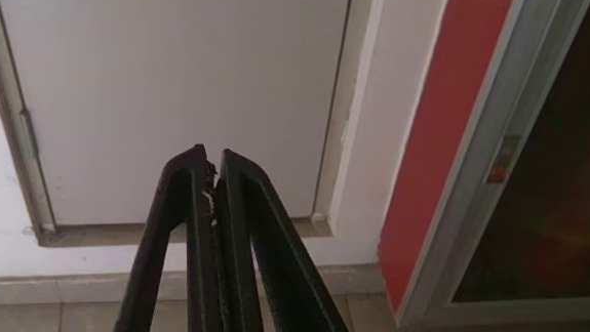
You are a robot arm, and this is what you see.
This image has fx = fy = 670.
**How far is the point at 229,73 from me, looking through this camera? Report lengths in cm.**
~103.3 cm

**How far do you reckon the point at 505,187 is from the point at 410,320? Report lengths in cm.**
~33.6 cm

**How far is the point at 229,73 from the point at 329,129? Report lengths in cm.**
~21.2 cm

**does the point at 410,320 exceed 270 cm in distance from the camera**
no

